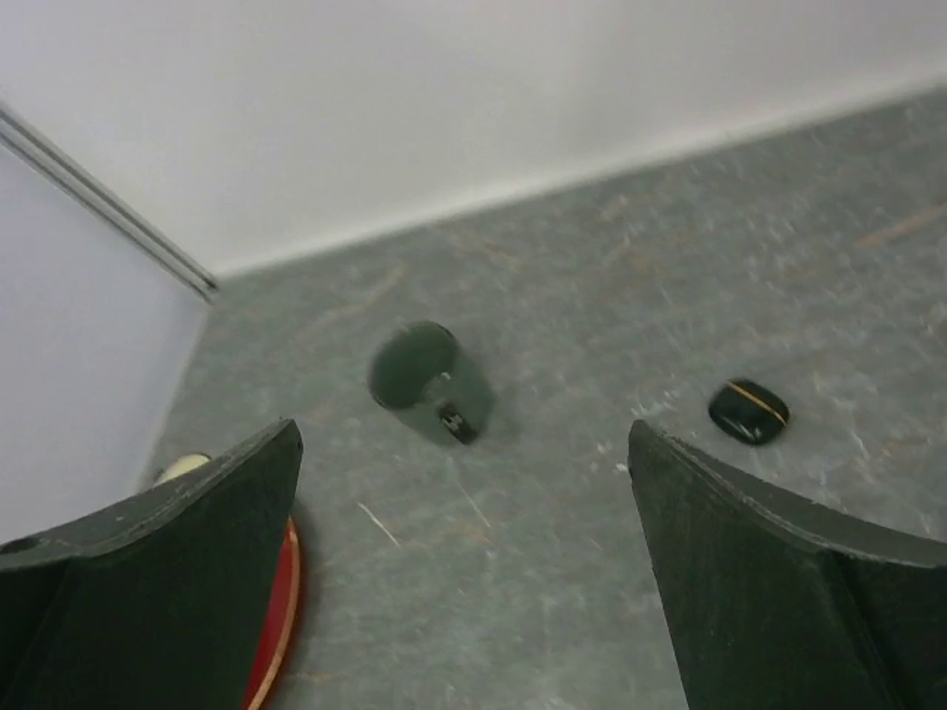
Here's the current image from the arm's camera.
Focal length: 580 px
required lateral move for the small black case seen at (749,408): right
forward reach from the jaw tips to the small black case: 16.8 centimetres
